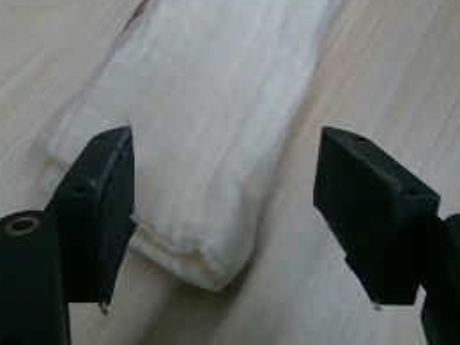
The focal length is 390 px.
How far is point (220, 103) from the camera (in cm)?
11.6
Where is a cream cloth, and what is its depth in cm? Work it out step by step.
Position in the image: (204, 75)
Opposite edges: (119, 43), (297, 109)
Size in the image = sqrt((297 - 119)**2 + (109 - 43)**2) = 190 px
Physical size ~ 6.3 cm
Distance from the camera = focal length * physical size / size in the image = 390 * 6.3 / 190 = 12.9 cm
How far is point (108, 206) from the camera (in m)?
0.074
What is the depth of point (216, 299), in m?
0.119
